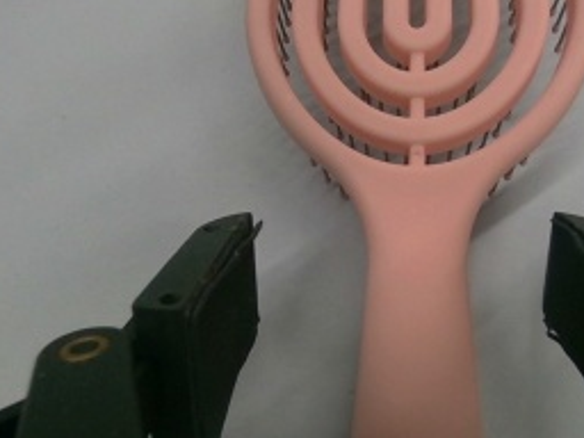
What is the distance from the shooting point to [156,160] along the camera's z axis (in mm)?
137

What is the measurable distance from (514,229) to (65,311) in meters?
0.112

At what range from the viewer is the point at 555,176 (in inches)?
4.72

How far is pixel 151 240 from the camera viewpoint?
0.130m

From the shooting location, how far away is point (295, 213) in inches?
5.00

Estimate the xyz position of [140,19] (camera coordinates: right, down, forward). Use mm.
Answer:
(-44, -59, 152)

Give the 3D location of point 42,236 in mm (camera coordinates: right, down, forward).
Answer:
(-64, 4, 135)

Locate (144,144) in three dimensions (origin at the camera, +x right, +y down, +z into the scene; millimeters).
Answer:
(-39, -20, 139)

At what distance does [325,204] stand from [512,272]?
0.161 ft

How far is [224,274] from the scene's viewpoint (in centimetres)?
7.9

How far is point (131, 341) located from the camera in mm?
69

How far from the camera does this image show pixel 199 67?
14.4cm

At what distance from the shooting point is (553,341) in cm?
10.8

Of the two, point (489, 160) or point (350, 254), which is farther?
point (350, 254)

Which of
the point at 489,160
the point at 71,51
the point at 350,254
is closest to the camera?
the point at 489,160

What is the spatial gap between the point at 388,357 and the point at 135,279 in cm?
7.0

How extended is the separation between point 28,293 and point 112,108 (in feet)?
0.175

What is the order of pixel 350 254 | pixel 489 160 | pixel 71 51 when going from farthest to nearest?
pixel 71 51 > pixel 350 254 > pixel 489 160

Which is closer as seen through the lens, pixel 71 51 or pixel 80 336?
pixel 80 336

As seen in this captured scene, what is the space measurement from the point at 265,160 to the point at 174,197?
25 millimetres

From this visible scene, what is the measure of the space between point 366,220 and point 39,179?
9.3 cm

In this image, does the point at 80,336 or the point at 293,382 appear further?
the point at 293,382

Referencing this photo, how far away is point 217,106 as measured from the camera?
5.50 inches
